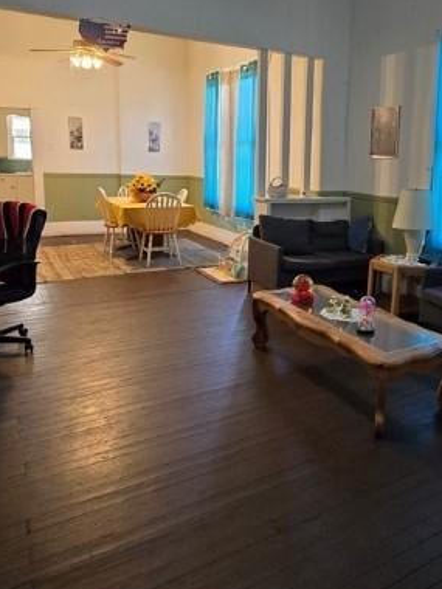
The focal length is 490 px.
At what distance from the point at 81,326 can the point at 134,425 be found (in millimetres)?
1771

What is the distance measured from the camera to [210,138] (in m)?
8.11

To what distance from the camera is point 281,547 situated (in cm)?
195

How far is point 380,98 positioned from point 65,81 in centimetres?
540

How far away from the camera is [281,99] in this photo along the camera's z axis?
577 cm

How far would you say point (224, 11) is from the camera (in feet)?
16.2

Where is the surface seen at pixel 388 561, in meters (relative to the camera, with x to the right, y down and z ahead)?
(0.62, 0.96, 1.84)

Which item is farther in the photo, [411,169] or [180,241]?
[180,241]

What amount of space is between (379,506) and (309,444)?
20.5 inches

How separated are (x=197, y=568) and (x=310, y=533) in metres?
0.44

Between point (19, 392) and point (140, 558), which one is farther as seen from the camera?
point (19, 392)

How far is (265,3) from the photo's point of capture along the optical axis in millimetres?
5098

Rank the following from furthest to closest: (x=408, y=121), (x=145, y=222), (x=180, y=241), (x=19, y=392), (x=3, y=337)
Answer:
(x=180, y=241)
(x=145, y=222)
(x=408, y=121)
(x=3, y=337)
(x=19, y=392)

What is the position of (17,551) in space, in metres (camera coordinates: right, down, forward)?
(-0.71, 0.90, 2.04)

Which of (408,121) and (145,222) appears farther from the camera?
(145,222)

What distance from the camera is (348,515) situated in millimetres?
2080

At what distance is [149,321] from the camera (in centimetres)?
448

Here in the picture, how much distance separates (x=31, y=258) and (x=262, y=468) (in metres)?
2.42

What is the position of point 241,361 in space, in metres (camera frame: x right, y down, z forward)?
(0.17, 0.45, 3.59)

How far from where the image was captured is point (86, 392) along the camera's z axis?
3.23 metres

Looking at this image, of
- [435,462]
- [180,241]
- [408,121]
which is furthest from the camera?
[180,241]

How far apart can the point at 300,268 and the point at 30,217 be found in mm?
2354

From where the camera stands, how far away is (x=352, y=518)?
2060 mm
